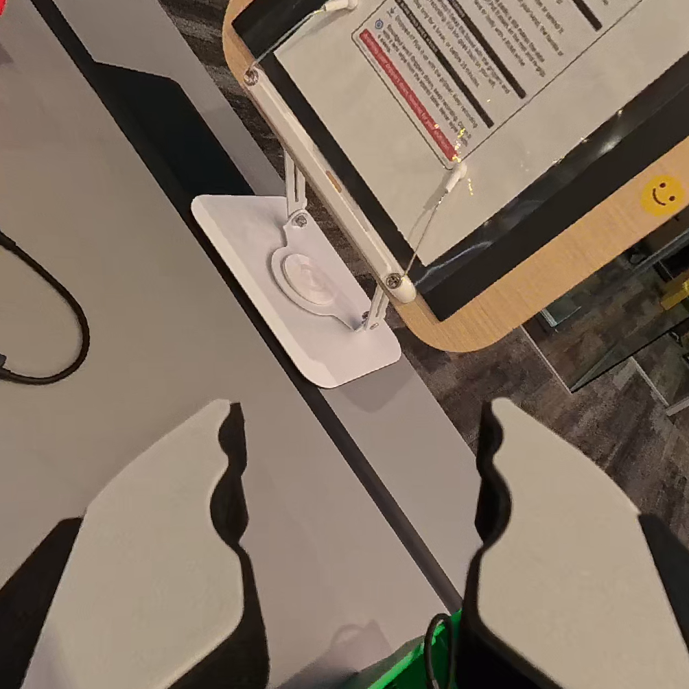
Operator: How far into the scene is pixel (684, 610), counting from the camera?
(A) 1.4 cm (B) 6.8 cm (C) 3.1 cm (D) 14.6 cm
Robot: B
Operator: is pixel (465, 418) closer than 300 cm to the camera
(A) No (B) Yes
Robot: B
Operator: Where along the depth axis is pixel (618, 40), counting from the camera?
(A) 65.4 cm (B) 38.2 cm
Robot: B
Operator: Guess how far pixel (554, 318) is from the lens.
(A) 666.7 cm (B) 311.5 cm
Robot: B
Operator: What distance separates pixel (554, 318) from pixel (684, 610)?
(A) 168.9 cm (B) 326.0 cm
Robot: B
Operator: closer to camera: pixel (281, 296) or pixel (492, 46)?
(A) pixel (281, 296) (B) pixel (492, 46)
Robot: B
